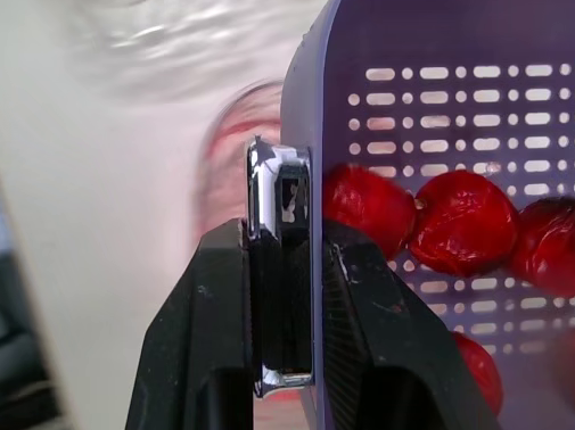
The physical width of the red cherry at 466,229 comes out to 29 millimeters.
